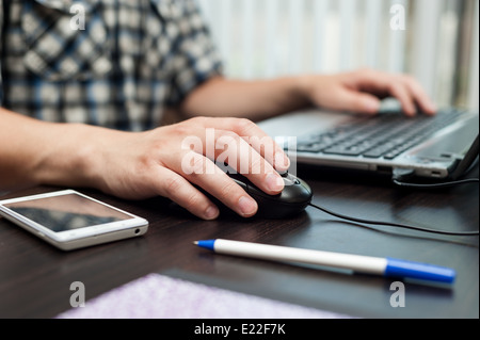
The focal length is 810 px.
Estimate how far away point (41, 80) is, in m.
0.978
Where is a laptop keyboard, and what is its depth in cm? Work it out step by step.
Location: (378, 135)
Edge pixels: (297, 150), (463, 112)
Size in pixels = √((463 − 297)² + (150 − 112)²) = 170 px
Real size ≈ 15.7 cm
Depth = focal length × real size ÷ size in pixels = 810 × 15.7 ÷ 170 = 74.8 cm
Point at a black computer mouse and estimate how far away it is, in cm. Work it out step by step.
Location: (281, 200)
Edge pixels: (228, 175), (310, 200)
Size in pixels = √((310 − 228)² + (200 − 175)²) = 86 px
Real size ≈ 5.9 cm
Depth = focal length × real size ÷ size in pixels = 810 × 5.9 ÷ 86 = 55.6 cm
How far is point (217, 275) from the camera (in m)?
0.469
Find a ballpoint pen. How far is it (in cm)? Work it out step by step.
Location: (333, 260)
Edge pixels: (194, 243), (454, 275)
Size in pixels = √((454 − 194)² + (275 − 243)²) = 262 px
Real size ≈ 15.1 cm
Depth = focal length × real size ÷ size in pixels = 810 × 15.1 ÷ 262 = 46.7 cm
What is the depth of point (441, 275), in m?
0.451
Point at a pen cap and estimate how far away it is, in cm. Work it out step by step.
Location: (419, 271)
Edge pixels: (386, 265), (454, 276)
Size in pixels = √((454 − 386)² + (276 − 265)²) = 69 px
Real size ≈ 3.9 cm
Depth = focal length × real size ÷ size in pixels = 810 × 3.9 ÷ 69 = 45.8 cm
